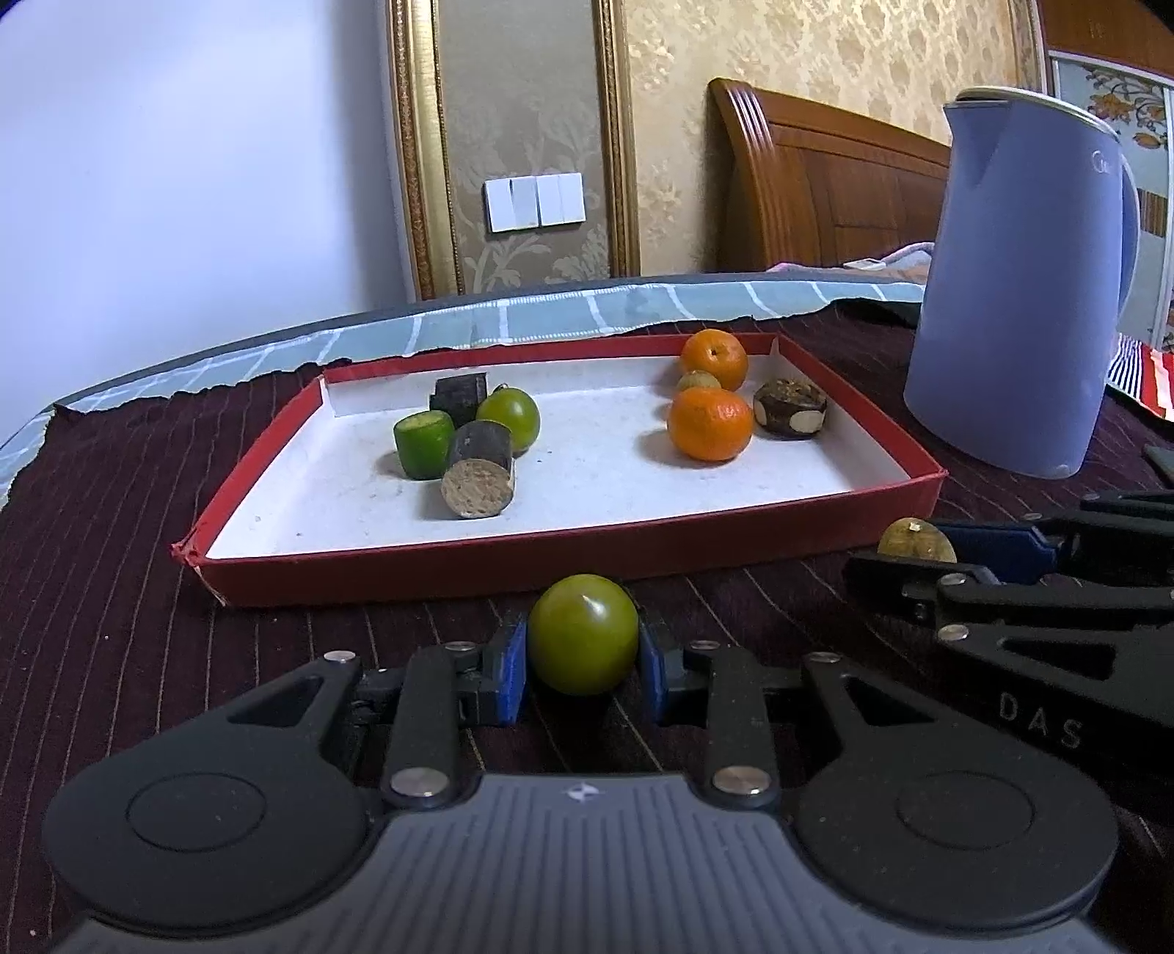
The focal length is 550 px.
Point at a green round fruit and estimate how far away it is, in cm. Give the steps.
Position in the image: (585, 624)
Opposite edges: (580, 695), (584, 574)
Size in the image = √((584 − 580)² + (695 − 574)²) = 121 px
Real size ≈ 3.2 cm
Distance from the camera = focal length × real size ÷ size in the image = 550 × 3.2 ÷ 121 = 14.5 cm
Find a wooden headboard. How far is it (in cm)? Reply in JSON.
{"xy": [825, 187], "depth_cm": 102.4}
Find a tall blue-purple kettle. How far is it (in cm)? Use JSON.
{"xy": [1029, 279], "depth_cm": 21.1}
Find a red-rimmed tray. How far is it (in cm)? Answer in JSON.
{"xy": [315, 518], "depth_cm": 25.3}
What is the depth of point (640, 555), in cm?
19.9
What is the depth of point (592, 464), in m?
0.280
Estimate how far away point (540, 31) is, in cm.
68.0
